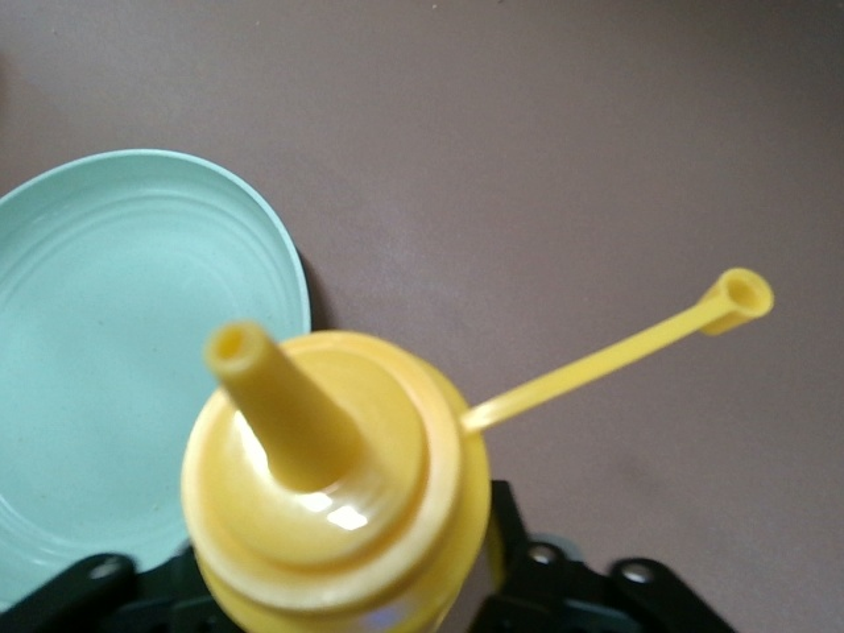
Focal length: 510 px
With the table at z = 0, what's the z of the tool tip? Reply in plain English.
The tips are 4.2 centimetres up.
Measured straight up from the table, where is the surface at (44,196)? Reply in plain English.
Its height is 2.4 centimetres.
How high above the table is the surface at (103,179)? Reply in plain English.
It's 2.0 centimetres up.
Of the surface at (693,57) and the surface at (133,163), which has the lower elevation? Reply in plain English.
The surface at (693,57) is lower.
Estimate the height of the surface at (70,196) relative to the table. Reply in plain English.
It's 1.9 centimetres up.
